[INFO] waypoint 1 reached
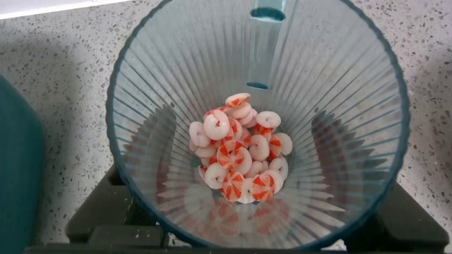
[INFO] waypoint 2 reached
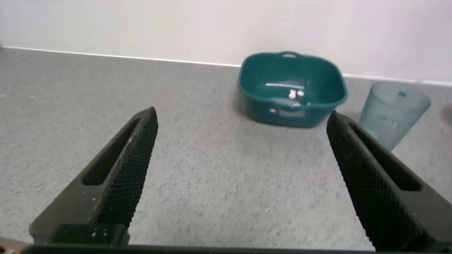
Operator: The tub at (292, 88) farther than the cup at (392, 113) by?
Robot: ~21.5 cm
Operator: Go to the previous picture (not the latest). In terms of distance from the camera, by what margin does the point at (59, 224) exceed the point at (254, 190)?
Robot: ~3.2 cm
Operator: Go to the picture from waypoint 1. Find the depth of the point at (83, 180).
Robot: ~16.3 cm
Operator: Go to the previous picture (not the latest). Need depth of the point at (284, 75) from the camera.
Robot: ~12.4 cm
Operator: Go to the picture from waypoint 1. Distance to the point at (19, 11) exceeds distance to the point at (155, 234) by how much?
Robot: ~14.6 cm
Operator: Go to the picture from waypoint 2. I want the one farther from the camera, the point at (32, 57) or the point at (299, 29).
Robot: the point at (32, 57)
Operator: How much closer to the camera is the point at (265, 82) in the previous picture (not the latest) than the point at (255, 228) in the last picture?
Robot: 18.3 cm
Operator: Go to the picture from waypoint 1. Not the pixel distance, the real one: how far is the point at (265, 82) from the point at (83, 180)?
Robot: ~14.4 cm
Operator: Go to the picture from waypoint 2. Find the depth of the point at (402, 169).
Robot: ~8.1 cm
